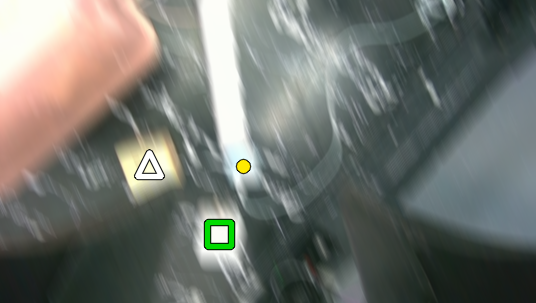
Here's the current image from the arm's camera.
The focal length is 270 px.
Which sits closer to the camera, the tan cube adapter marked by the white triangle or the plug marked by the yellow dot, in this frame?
tan cube adapter
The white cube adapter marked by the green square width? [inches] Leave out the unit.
2.2
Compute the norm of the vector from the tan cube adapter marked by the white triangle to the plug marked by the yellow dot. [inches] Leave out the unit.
4.6
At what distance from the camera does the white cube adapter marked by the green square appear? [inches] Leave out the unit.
13.8
